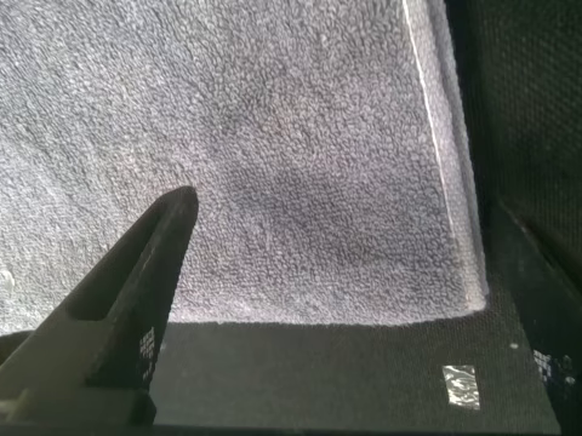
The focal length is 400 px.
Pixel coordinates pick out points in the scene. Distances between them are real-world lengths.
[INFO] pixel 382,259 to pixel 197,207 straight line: 2.6 inches
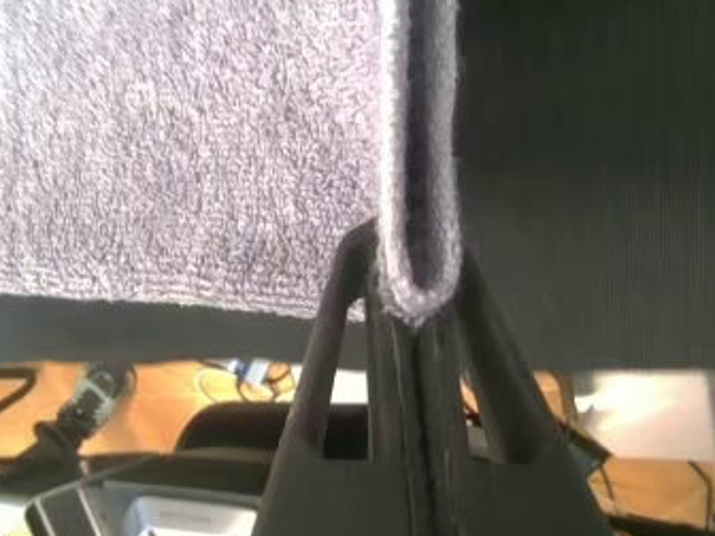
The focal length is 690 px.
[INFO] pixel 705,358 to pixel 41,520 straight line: 16.7 inches
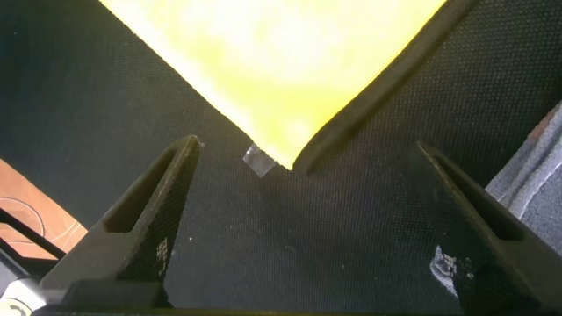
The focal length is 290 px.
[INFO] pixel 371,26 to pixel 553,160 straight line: 3.8 inches
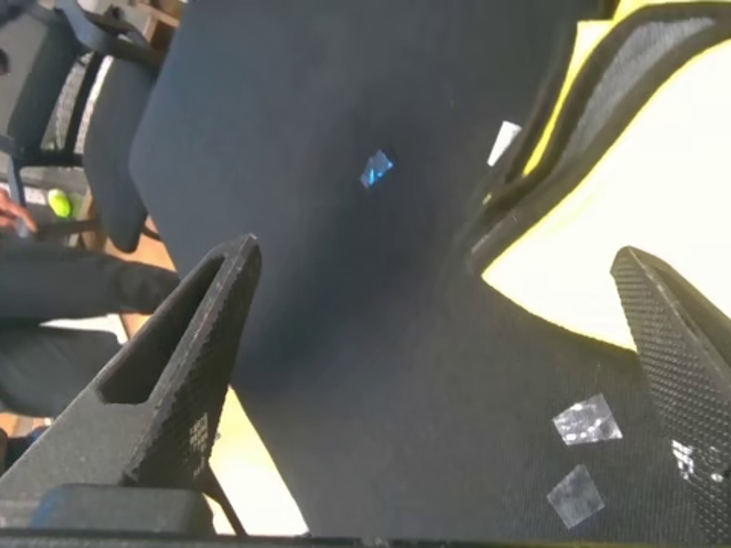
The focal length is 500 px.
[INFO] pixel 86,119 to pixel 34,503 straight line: 68.2 inches
